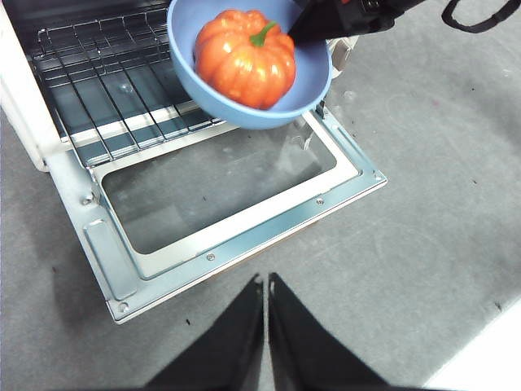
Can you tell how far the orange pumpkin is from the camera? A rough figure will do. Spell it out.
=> Eleven inches
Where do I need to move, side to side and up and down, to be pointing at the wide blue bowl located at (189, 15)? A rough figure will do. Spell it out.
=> Left by three inches, then up by four inches
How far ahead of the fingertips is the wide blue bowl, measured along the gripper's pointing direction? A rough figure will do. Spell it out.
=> Nine inches
